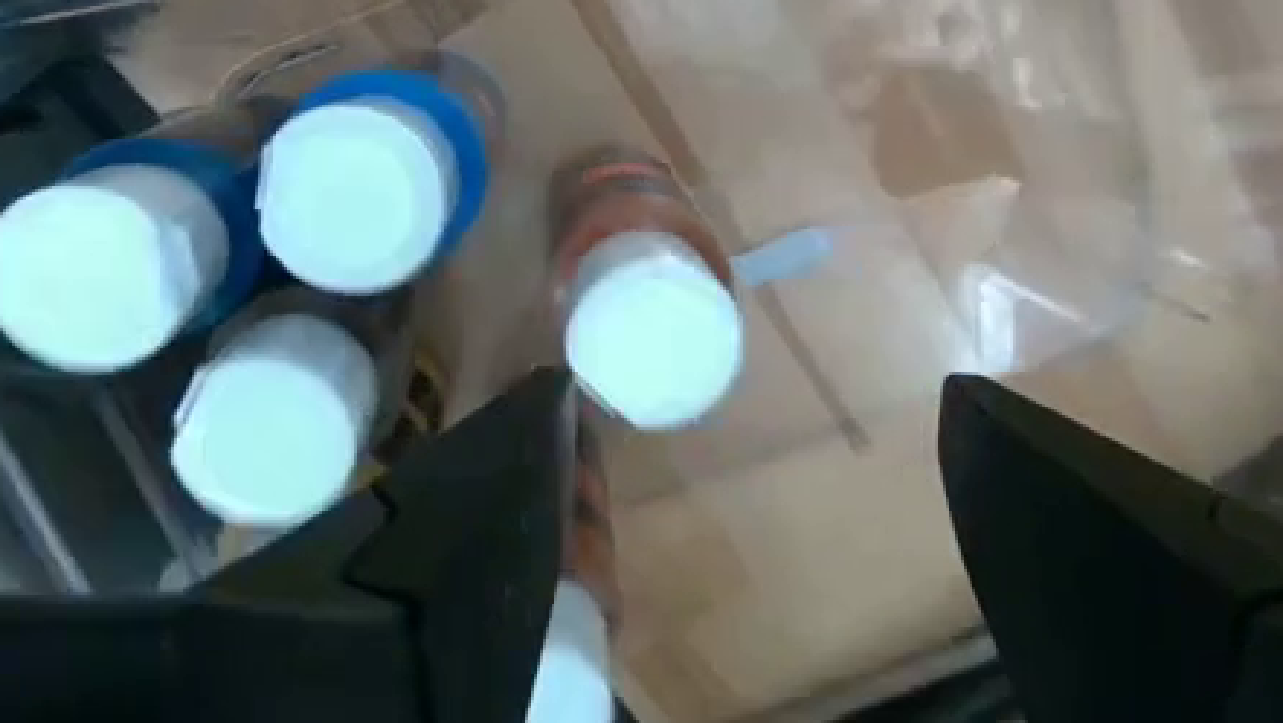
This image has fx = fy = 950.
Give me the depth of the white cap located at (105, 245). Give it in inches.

5.1 in from the camera.

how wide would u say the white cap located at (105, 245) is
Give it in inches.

About 1.3 in.

